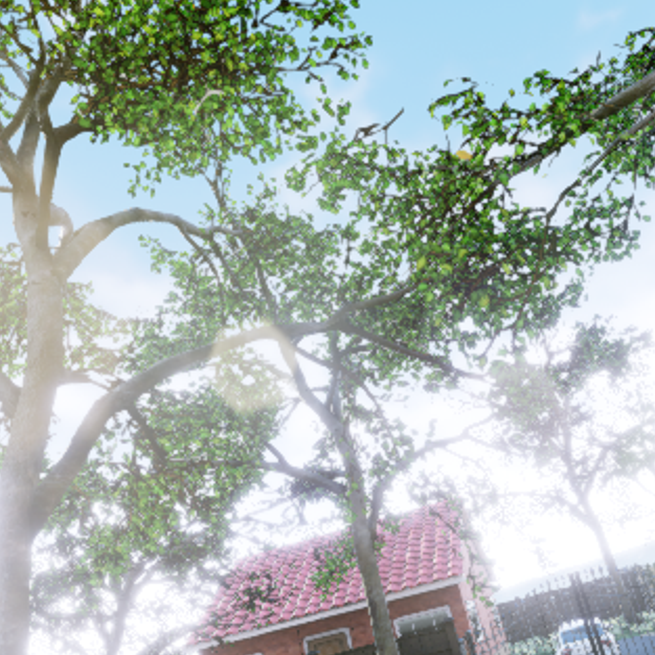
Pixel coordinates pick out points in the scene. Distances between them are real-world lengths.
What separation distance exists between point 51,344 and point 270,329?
2822 millimetres

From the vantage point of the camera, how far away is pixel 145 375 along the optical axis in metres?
8.63

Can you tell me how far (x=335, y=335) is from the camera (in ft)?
57.7

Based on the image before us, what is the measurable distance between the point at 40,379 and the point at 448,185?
237 inches

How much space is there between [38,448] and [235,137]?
5190 millimetres

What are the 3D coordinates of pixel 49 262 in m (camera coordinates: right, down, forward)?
(-3.65, -0.80, 9.21)

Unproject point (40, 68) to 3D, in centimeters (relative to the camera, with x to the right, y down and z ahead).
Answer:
(-360, -323, 907)

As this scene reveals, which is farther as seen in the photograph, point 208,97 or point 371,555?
point 371,555

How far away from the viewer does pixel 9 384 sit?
8461mm

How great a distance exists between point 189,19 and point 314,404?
11.4 m

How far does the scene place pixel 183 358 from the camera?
888 centimetres

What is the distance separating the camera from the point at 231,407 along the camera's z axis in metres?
15.1

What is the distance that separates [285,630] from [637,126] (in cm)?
2078

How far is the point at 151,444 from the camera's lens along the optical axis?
9.91m

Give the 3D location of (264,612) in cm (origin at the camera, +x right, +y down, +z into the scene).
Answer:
(-226, 1048, 2375)

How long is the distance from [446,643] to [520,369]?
9071 mm

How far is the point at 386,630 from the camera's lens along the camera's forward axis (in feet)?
47.4

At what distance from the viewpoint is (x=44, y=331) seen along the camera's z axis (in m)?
8.39

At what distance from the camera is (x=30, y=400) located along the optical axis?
7885 mm
